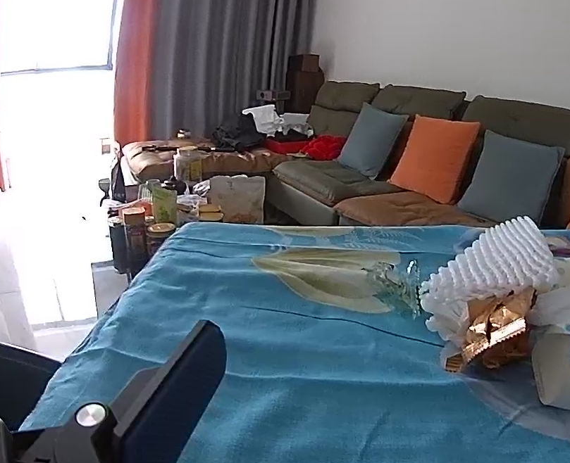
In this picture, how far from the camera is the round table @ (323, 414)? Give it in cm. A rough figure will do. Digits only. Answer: 24
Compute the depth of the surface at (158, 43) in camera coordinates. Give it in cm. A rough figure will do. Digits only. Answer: 332
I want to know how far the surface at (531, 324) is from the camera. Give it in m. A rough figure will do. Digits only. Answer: 0.24
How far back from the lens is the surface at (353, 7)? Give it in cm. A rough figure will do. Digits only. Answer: 318
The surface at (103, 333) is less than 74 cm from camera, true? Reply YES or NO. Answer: YES
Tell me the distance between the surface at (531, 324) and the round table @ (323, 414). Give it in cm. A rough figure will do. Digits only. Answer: 14
